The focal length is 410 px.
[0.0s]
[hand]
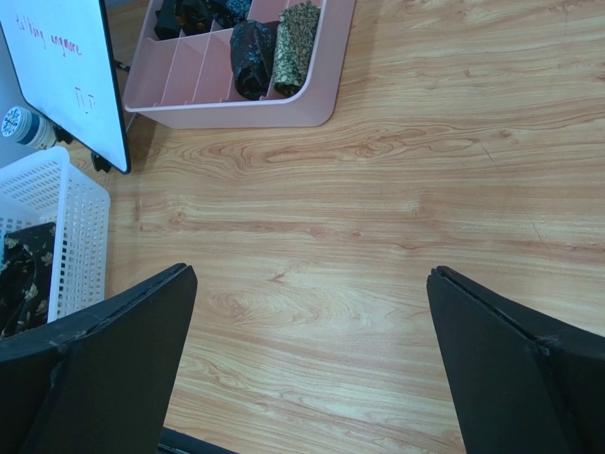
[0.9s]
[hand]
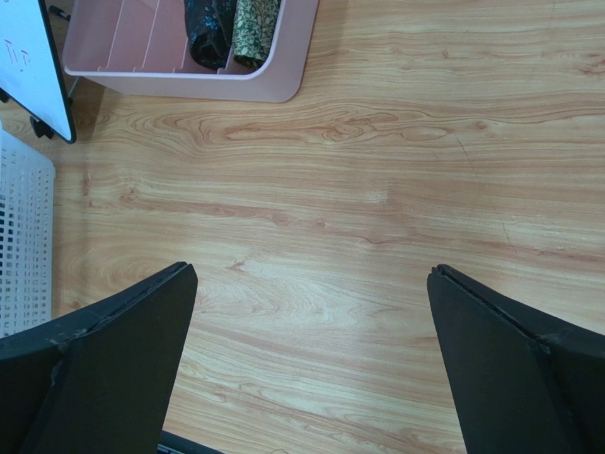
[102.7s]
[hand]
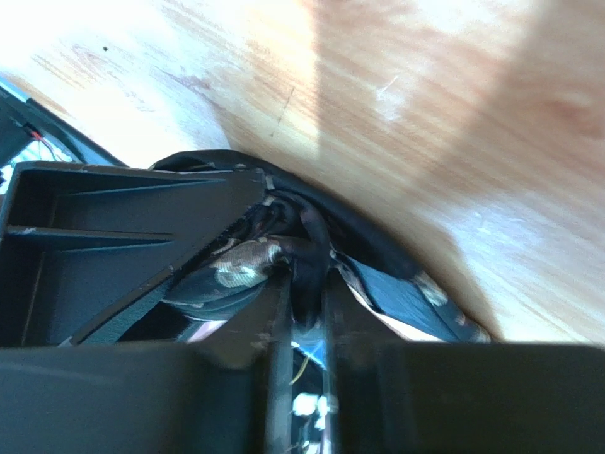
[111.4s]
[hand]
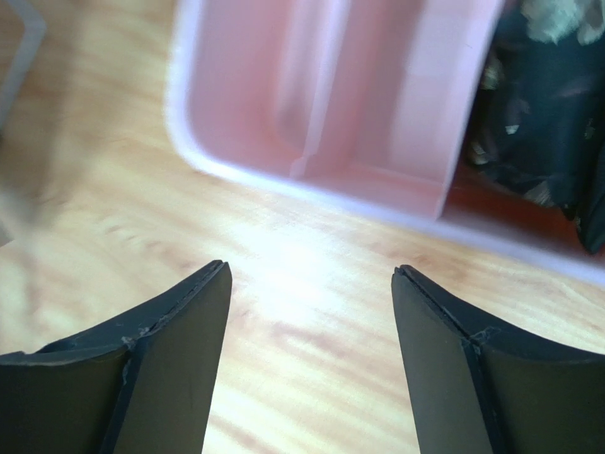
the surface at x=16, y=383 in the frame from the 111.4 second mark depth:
4.7 centimeters.
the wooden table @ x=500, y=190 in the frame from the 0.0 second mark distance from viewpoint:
39.3 centimeters.
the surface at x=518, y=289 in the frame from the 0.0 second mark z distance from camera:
36.7 centimeters.
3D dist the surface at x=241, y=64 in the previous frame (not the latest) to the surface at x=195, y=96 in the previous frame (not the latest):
4.2 centimeters.
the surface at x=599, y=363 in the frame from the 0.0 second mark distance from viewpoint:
5.9 centimeters.
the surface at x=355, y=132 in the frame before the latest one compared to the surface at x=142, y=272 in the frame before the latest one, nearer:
The surface at x=355, y=132 in the frame before the latest one.
